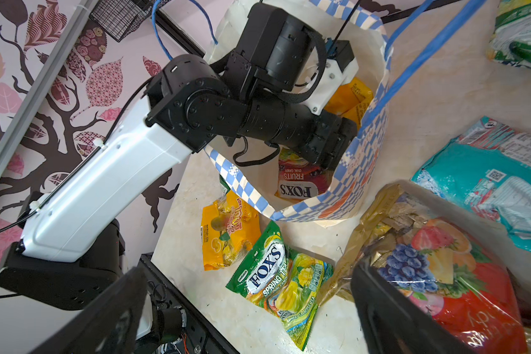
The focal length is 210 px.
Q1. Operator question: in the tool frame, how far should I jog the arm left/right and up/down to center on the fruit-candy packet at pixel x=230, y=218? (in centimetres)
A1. It's 4.6 cm to the left and 24.3 cm down.

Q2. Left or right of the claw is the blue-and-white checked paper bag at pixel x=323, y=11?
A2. Pretty sure it's right.

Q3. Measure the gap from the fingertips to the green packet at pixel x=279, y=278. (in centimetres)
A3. 33.8 cm.

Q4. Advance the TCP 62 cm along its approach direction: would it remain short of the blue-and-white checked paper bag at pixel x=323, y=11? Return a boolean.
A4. False

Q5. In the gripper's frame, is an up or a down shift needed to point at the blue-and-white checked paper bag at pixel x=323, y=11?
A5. It's up.

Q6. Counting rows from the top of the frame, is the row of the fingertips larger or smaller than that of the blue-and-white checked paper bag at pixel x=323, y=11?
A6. The row number is larger for the fingertips.

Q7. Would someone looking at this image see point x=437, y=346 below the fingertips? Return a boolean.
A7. True.

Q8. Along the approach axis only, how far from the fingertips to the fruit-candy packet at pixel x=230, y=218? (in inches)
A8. The fruit-candy packet at pixel x=230, y=218: 12.1 in.

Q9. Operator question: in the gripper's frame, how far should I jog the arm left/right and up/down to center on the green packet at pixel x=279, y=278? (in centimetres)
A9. To center the green packet at pixel x=279, y=278 on the tool axis, the gripper moves 5.3 cm to the right and 27.2 cm down.

